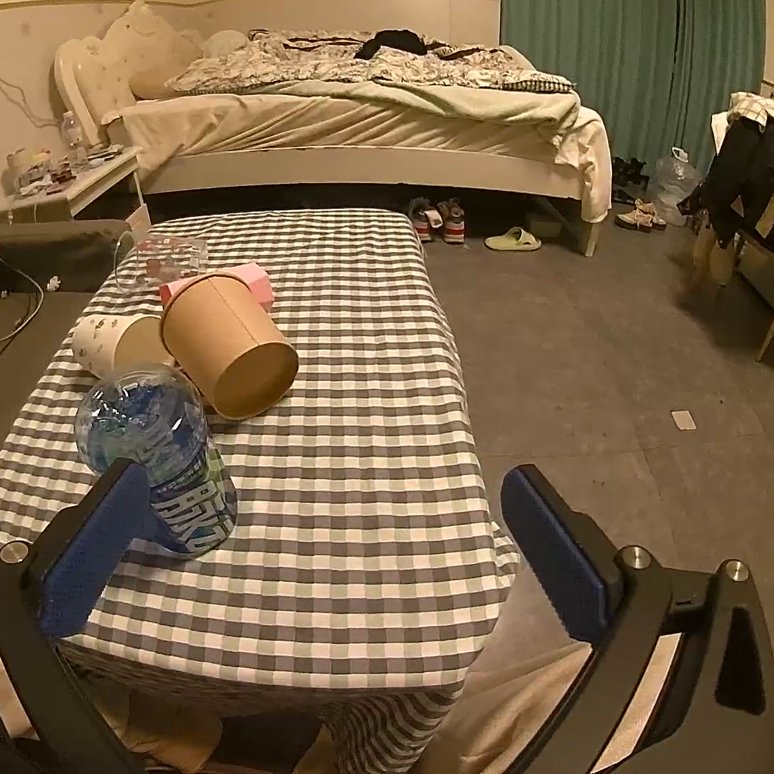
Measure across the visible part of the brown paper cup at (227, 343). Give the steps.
Physical size ≈ 11.5 cm
Opposite edges: (183, 287), (274, 403)
Size in pixels = √((274 - 183)² + (403 - 287)²) = 147 px
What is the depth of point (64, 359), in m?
0.380
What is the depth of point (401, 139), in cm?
135.3
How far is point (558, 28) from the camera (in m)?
2.050
